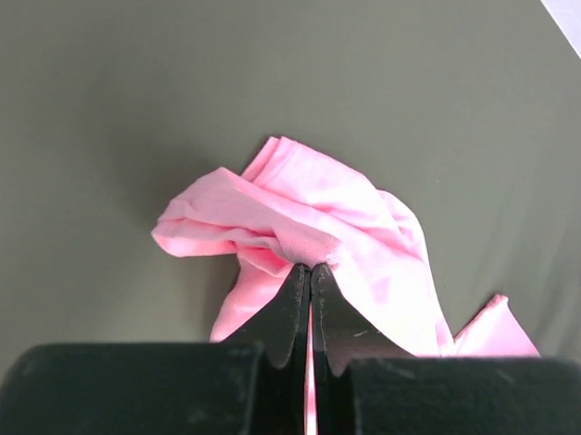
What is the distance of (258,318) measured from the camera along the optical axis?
0.304 feet

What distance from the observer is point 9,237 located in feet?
0.847

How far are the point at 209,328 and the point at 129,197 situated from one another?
11.8 cm

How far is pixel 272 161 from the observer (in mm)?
332

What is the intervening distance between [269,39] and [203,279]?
0.640 feet

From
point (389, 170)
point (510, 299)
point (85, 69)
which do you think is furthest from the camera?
point (510, 299)

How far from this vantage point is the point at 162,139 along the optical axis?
0.966 ft

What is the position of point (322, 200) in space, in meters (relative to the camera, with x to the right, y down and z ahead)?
(0.027, -0.014, 0.343)

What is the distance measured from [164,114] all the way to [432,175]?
0.888ft

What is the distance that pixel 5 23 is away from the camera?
0.248 m

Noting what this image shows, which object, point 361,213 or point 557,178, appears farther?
point 557,178

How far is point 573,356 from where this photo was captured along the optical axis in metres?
0.598

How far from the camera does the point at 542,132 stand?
50.5 centimetres

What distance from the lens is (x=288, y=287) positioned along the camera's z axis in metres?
0.115

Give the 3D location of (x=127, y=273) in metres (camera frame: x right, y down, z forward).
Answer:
(-0.115, 0.039, 0.292)

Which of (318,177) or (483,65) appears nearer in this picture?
(318,177)

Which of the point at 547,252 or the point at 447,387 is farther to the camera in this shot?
the point at 547,252

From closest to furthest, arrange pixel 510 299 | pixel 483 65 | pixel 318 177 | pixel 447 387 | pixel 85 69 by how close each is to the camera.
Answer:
pixel 447 387 → pixel 85 69 → pixel 318 177 → pixel 483 65 → pixel 510 299

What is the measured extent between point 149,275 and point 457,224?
32.5cm

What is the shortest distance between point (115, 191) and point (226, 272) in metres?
0.101

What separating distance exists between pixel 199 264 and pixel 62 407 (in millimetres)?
289

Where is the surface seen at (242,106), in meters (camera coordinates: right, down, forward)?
(-0.037, -0.086, 0.319)

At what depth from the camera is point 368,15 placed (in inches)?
14.39
